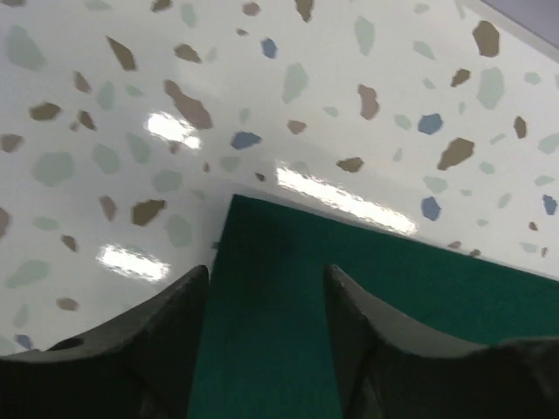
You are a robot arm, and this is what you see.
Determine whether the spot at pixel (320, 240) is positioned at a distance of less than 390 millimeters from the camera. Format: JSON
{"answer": true}

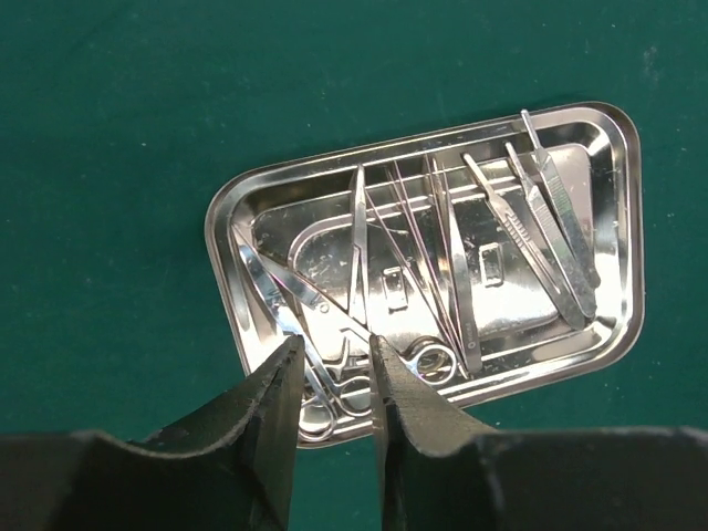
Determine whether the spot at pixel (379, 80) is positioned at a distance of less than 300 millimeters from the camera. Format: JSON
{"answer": true}

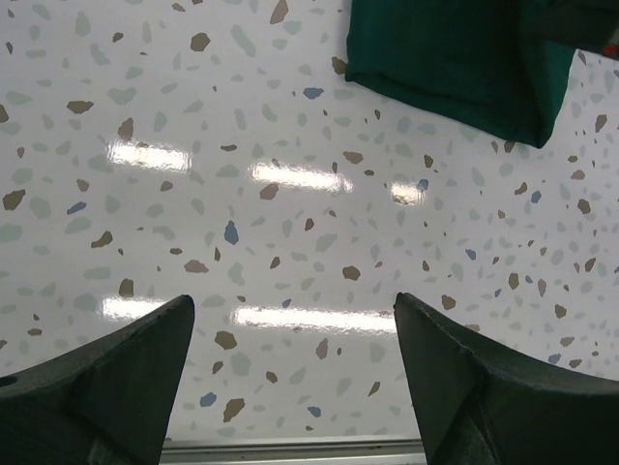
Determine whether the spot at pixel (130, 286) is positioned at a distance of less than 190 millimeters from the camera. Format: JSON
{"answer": false}

